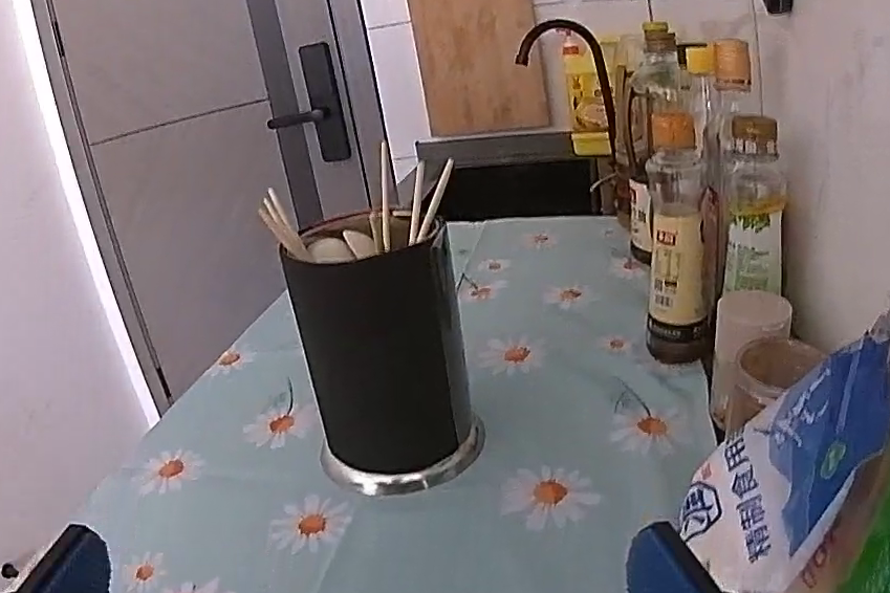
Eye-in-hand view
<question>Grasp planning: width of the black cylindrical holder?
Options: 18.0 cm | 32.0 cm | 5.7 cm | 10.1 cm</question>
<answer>10.1 cm</answer>
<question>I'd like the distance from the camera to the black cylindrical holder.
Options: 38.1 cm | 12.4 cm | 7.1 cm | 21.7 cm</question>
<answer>38.1 cm</answer>
